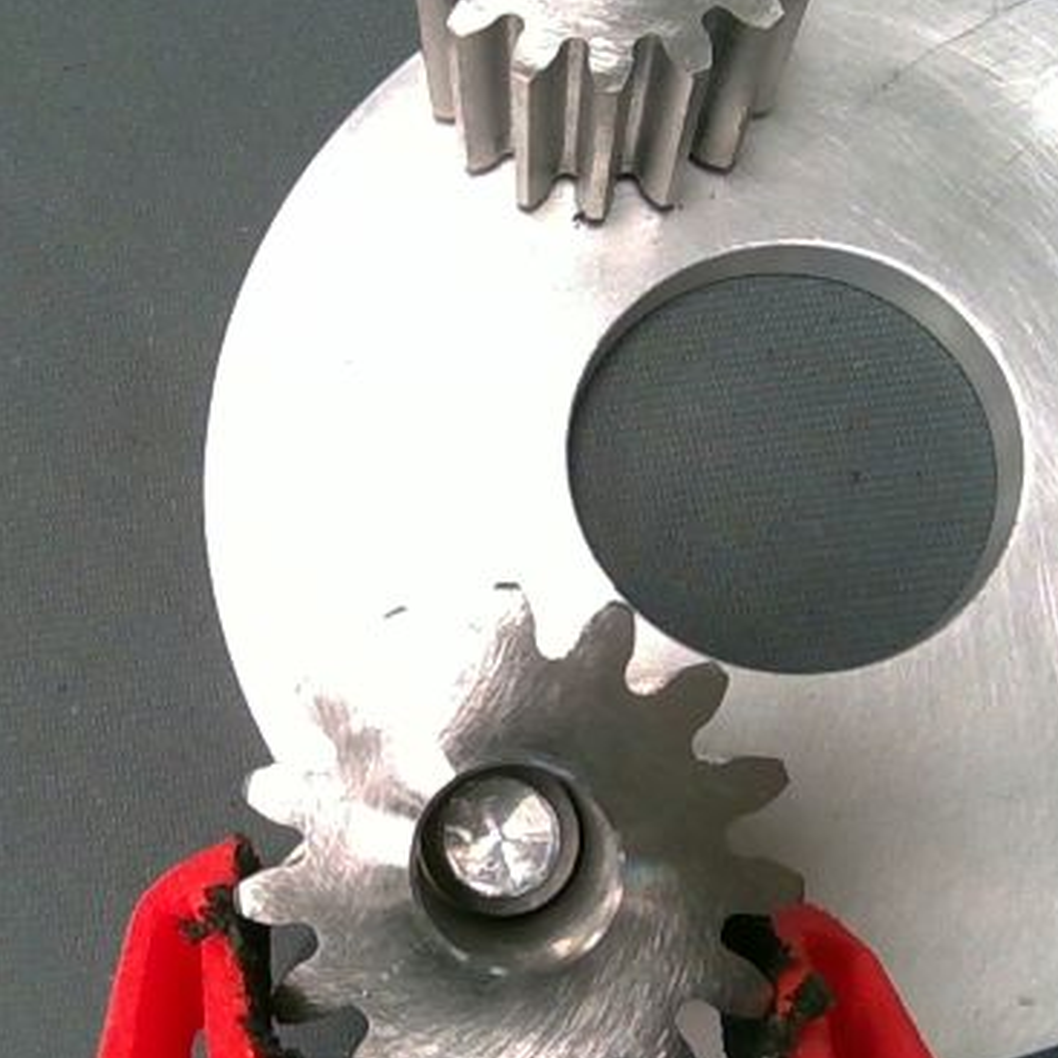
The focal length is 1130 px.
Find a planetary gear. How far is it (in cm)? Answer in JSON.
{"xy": [598, 53], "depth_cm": 10.8}
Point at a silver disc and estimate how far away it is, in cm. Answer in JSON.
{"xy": [1039, 799], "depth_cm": 12.0}
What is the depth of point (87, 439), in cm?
14.2
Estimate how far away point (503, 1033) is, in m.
0.080
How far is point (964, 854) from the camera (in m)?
0.120
